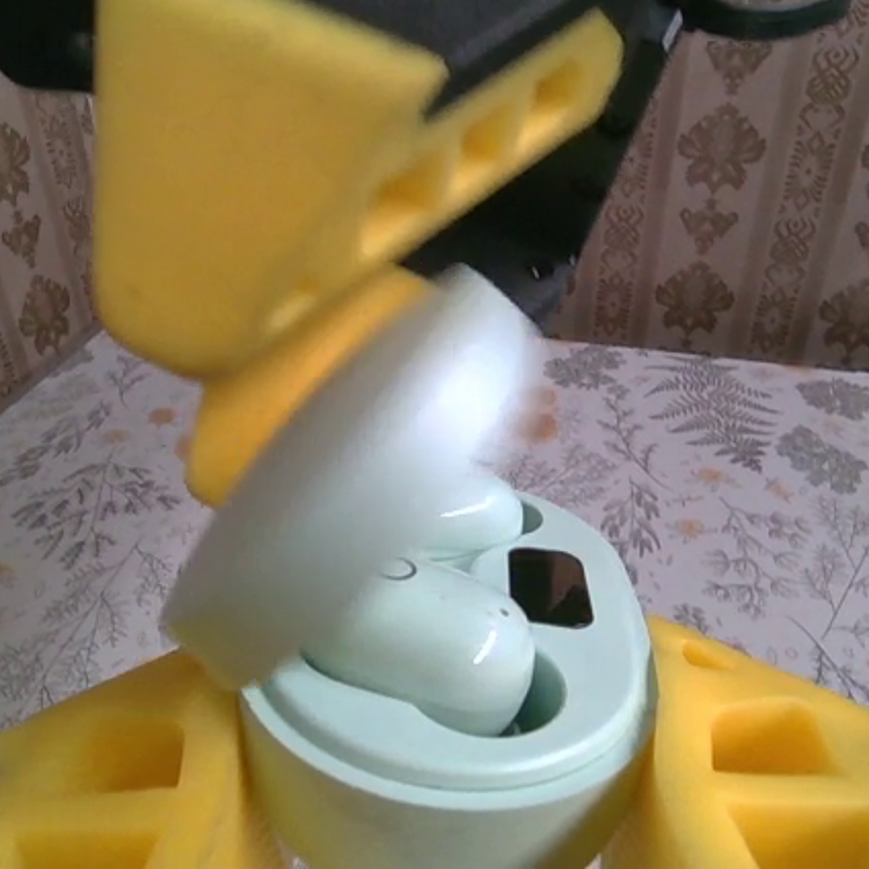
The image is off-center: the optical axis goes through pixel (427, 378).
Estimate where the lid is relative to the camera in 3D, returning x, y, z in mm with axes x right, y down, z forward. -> [-7, 9, 63]
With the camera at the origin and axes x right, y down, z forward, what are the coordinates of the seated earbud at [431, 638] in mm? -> [0, 21, 66]
